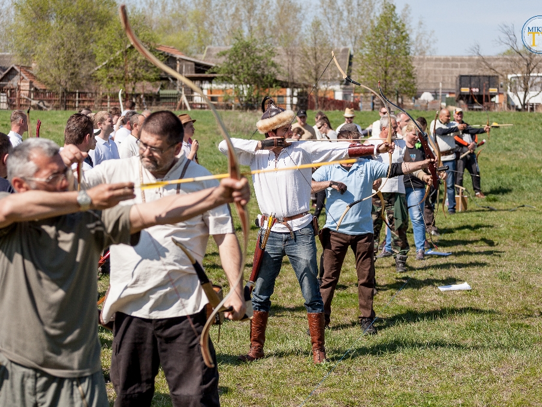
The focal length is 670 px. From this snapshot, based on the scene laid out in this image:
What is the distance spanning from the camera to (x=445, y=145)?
1279 centimetres

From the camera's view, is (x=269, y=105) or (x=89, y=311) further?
(x=269, y=105)

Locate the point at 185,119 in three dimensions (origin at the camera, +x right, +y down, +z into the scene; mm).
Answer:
(-943, -926, 7458)

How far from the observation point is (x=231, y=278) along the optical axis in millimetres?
3546

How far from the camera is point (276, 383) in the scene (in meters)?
5.18

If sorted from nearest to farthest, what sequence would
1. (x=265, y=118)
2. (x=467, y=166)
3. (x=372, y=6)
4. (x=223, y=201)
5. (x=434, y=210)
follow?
(x=223, y=201) → (x=265, y=118) → (x=434, y=210) → (x=467, y=166) → (x=372, y=6)

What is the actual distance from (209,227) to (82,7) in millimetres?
52650

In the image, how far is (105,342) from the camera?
608cm

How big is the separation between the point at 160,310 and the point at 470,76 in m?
37.6

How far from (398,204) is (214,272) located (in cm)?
261

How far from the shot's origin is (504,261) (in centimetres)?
948

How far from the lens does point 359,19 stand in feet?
218

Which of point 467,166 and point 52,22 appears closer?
point 467,166

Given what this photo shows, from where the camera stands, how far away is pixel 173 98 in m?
41.0

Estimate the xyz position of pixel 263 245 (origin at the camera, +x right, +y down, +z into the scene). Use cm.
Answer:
(-6, 34, 551)

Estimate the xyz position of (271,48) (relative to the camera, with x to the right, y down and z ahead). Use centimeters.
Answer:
(0, -894, 3894)

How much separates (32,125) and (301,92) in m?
18.5

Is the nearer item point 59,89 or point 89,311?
point 89,311

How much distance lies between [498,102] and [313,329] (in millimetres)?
36341

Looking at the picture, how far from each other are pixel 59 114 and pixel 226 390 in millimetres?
26817

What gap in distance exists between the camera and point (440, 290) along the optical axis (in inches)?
314

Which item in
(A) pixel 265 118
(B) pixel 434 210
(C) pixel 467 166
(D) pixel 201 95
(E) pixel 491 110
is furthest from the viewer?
(E) pixel 491 110

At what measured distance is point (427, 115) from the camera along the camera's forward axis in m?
28.4
